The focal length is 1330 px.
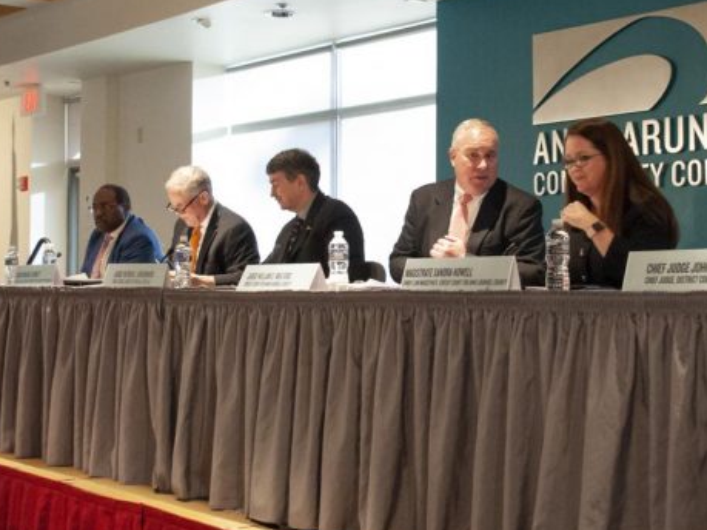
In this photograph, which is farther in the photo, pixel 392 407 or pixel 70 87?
pixel 70 87

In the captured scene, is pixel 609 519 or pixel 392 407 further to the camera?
pixel 392 407

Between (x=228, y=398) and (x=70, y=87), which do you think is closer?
(x=228, y=398)

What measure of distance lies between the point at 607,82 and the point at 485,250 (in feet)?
7.77

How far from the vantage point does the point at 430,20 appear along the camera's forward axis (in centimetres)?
748

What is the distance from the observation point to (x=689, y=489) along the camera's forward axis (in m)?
2.34

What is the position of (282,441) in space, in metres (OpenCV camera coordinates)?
(-0.17, 0.43, 3.31)

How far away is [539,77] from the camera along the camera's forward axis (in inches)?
245

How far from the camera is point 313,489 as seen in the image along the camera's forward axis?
321 cm

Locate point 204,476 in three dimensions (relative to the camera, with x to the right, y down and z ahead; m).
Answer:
(-0.41, 0.58, 3.73)

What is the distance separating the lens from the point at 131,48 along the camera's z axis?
8.27 meters

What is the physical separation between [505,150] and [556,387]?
3980 millimetres

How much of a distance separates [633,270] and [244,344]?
4.25ft

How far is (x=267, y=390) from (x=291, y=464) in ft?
0.68

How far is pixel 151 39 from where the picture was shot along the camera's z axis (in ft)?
26.1

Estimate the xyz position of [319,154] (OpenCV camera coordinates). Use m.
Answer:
(-0.21, -0.70, 8.43)

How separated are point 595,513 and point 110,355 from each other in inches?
80.7

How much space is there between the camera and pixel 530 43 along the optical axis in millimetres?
6289

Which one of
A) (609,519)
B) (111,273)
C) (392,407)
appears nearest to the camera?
(609,519)

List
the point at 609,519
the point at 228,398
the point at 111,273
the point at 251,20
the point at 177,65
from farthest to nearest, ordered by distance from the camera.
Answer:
1. the point at 177,65
2. the point at 251,20
3. the point at 111,273
4. the point at 228,398
5. the point at 609,519

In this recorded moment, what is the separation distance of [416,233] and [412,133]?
375 centimetres

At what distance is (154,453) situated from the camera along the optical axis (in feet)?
12.9

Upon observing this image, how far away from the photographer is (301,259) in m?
4.39
